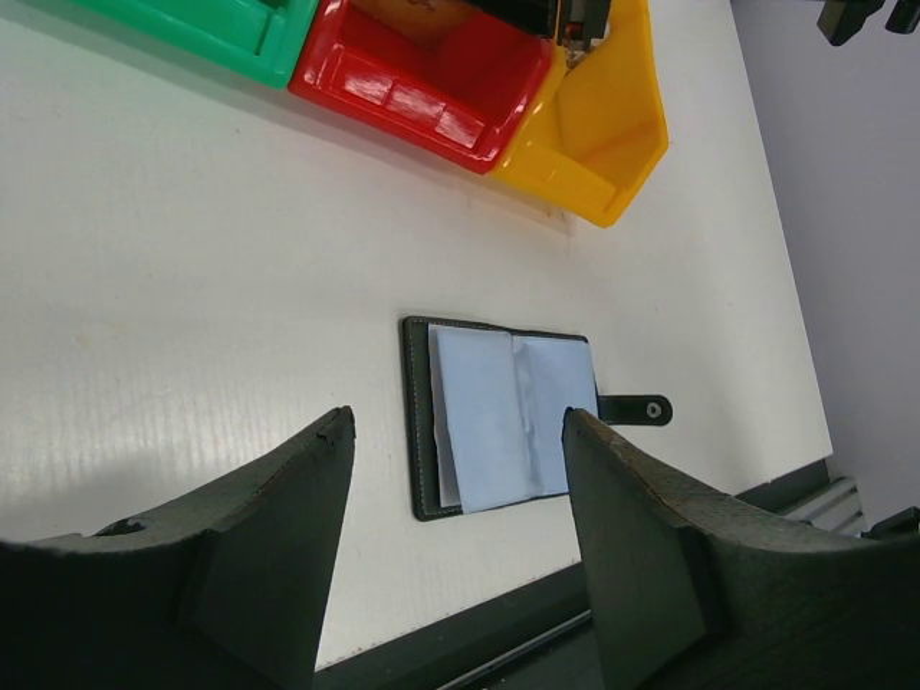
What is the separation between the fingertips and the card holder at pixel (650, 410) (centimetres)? 26 cm
